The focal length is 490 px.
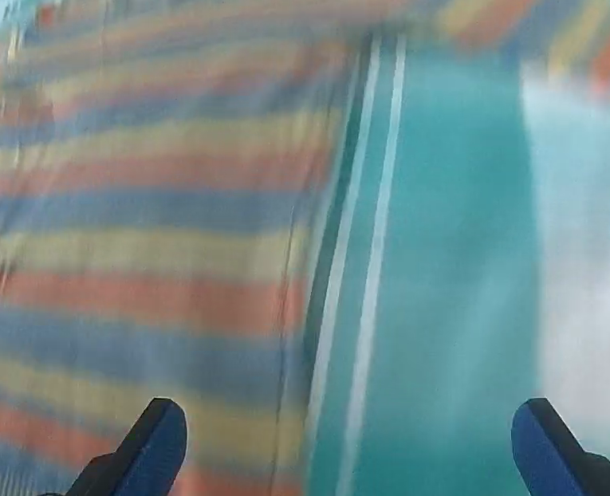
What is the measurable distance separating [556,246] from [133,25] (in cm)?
41.0

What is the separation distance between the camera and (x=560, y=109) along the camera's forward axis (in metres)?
0.257

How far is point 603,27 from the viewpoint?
28.6 centimetres

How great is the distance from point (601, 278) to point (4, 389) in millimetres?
320

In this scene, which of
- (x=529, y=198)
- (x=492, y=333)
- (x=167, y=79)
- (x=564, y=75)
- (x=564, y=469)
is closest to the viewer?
(x=564, y=469)

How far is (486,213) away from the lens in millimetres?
234

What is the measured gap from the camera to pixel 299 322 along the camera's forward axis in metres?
0.224

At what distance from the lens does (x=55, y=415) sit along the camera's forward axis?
0.220 meters

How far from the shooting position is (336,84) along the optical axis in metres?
0.309

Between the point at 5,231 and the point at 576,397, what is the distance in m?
0.355

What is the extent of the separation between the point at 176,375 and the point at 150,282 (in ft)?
0.183

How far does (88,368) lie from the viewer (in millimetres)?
231

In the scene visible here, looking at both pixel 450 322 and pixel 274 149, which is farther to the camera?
pixel 274 149

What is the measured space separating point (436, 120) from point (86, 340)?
0.231 meters

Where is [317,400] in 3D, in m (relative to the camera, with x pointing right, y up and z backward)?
(0.005, -0.065, -0.203)

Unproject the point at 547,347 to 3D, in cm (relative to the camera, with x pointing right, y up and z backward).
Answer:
(10.5, -4.3, -19.2)

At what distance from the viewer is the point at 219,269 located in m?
0.247

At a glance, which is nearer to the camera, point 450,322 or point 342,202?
point 450,322

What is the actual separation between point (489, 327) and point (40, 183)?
1.016 ft

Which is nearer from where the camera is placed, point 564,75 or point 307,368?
point 307,368

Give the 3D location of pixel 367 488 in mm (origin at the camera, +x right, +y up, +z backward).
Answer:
(24, -97, -180)

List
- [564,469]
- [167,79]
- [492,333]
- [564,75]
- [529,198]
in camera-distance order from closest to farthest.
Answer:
[564,469], [492,333], [529,198], [564,75], [167,79]

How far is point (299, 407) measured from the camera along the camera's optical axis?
20.3cm
